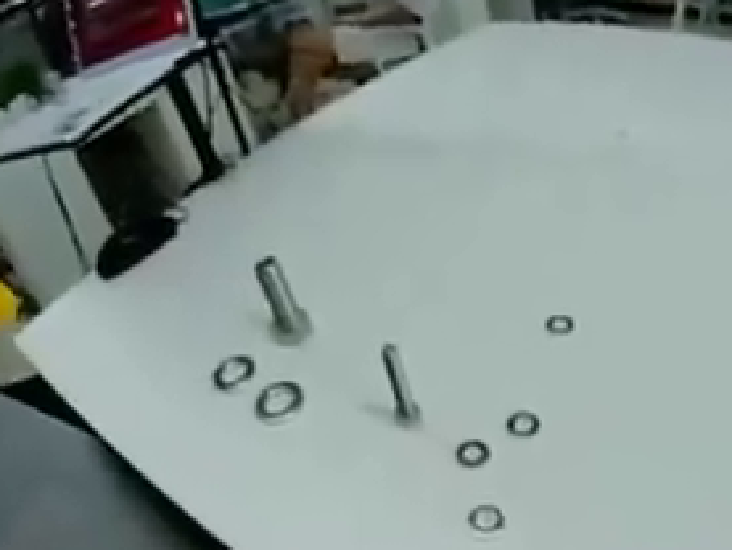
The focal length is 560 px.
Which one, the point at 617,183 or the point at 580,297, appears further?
the point at 617,183

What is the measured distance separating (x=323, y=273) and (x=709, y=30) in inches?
174.49

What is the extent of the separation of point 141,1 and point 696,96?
0.82 m

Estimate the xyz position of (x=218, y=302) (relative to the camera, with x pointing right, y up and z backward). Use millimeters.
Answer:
(-137, -24, -506)

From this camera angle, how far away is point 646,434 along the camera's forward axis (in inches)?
11.26

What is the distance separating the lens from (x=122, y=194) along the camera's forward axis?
7.624 feet

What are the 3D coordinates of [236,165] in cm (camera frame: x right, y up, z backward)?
(-18.6, 16.4, -79.3)

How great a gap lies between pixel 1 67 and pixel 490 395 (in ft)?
16.46

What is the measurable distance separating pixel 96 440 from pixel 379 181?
400 mm

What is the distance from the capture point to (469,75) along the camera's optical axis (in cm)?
89.4

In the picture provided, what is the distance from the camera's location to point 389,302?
443mm

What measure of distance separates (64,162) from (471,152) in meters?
2.07

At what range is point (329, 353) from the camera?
41.2 centimetres

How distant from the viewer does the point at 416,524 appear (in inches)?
10.97

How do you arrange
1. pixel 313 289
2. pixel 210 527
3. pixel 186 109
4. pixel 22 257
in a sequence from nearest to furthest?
pixel 210 527 < pixel 313 289 < pixel 186 109 < pixel 22 257

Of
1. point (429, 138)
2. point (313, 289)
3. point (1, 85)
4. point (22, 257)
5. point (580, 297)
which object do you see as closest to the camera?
point (580, 297)

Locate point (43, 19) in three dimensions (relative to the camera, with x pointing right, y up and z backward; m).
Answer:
(-2.753, 2.355, -3.951)

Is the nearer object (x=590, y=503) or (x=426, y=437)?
(x=590, y=503)

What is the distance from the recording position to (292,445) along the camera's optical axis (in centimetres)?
34.6

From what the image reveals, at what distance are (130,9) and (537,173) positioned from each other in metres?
0.67

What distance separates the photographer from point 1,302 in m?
0.26

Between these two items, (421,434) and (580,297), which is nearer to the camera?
(421,434)

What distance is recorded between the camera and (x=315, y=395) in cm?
37.8
